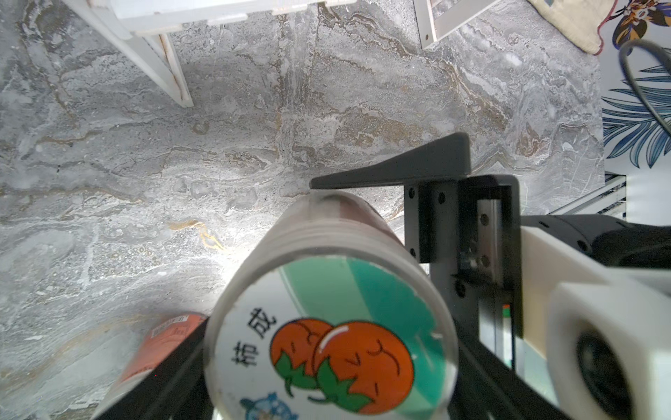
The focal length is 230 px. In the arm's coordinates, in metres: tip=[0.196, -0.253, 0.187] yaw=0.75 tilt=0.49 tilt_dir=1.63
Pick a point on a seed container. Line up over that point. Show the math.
Seed container: pixel (327, 338)
Going straight down, the gripper lands at: (330, 329)
Offset right in the image ≈ -0.012 m
Offset up in the image ≈ 0.019 m, ignoring height (the point only appears below the landing spot because of the viewpoint)
Image right, in the arm's axes = (cos(yaw), sin(yaw)) = (cos(0.75), sin(0.75)) = (0.732, 0.682)
Image up, in the arm's axes = (-sin(yaw), cos(yaw)) = (-0.682, 0.732)
Move = offset right × image right + offset up × image up = -0.012 × (0.732, 0.682) + 0.019 × (-0.682, 0.732) = (-0.022, 0.006) m
Target = tip + move = (0.196, -0.253) + (-0.022, 0.006) = (0.174, -0.247) m
Distance to move = √((-0.022)² + 0.006²) = 0.023 m
Lined up to begin with (within 0.02 m)? 0.023 ≥ 0.02, so no
